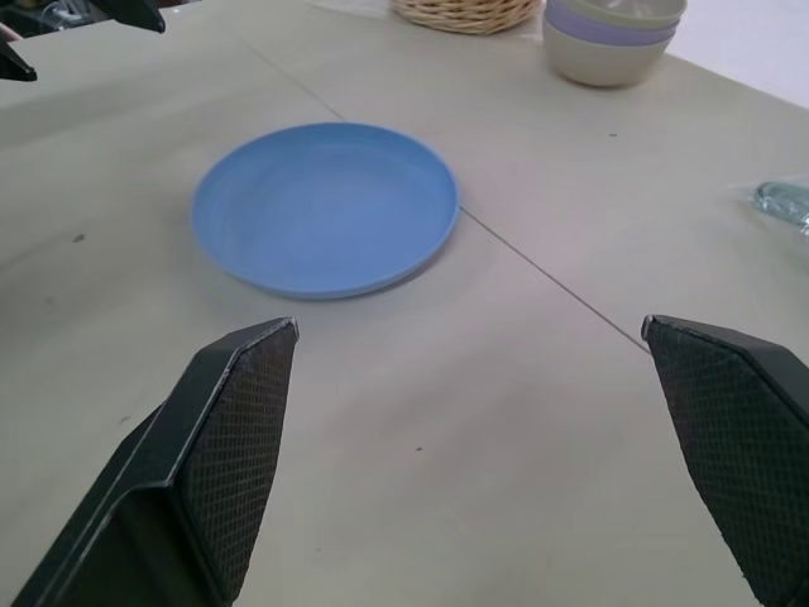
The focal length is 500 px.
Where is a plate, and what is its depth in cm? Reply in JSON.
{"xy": [325, 208], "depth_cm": 39.7}
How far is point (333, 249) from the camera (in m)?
0.364
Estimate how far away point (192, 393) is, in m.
0.068
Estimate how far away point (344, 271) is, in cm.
34.7
